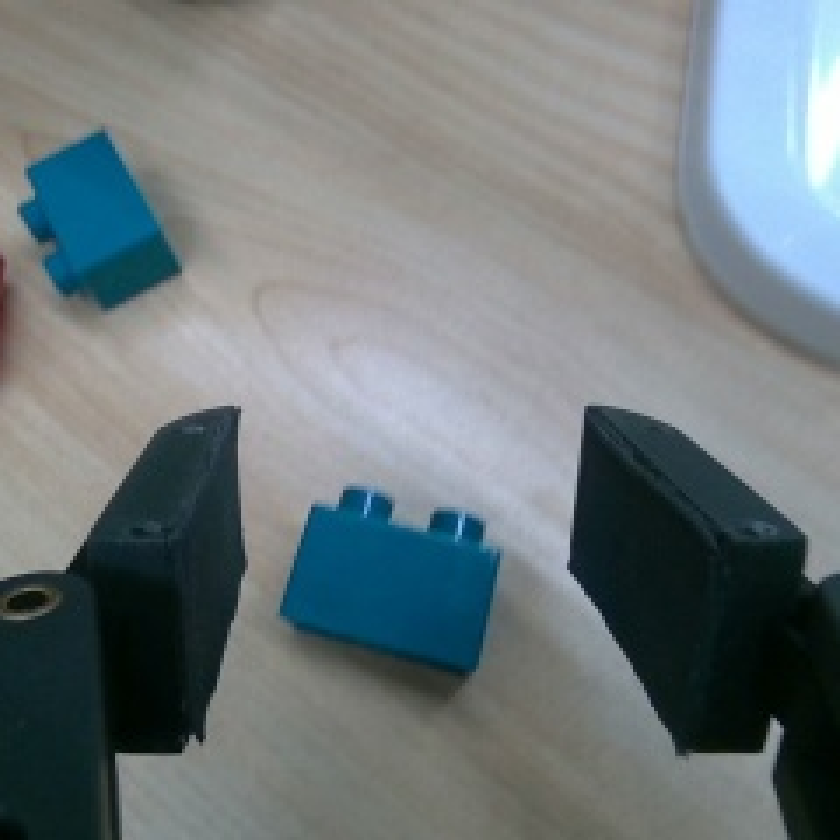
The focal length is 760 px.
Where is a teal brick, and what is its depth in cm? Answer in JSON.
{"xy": [390, 582], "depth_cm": 12.4}
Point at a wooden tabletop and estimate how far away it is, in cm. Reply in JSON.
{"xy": [449, 316], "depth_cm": 15.3}
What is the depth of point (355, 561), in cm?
12.6
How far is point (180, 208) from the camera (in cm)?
17.0
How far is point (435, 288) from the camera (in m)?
0.16
